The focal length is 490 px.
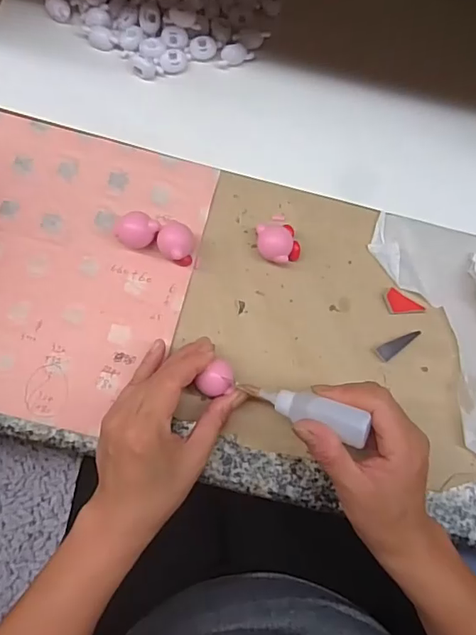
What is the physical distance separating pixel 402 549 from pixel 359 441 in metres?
0.08

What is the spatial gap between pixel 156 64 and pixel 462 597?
1.567ft

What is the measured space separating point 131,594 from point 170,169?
1.350 feet

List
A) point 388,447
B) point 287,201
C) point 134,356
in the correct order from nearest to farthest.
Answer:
1. point 388,447
2. point 134,356
3. point 287,201

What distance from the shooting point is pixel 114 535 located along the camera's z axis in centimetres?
32.9

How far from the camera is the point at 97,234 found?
418 millimetres

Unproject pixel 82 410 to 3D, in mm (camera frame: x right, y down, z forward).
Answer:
(-121, 73, 380)

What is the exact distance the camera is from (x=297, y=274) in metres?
0.42

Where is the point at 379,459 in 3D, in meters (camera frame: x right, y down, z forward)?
(0.091, 0.092, 0.316)

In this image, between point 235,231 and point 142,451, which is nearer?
point 142,451

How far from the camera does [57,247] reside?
413 mm

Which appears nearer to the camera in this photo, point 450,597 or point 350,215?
point 450,597

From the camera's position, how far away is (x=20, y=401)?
37.7 centimetres

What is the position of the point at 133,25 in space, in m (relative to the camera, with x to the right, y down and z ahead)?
(-0.093, -0.260, 0.435)

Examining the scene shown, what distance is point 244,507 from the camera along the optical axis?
500mm

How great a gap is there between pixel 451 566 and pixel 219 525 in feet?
0.78

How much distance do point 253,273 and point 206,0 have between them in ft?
0.83

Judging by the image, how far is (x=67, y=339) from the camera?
1.289 feet

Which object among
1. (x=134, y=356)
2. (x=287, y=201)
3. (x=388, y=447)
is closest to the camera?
(x=388, y=447)

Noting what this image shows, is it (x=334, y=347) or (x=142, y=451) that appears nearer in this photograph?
(x=142, y=451)

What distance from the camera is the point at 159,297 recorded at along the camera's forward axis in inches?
15.98

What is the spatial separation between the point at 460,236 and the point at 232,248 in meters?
0.21

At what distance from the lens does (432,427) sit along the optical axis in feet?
1.30
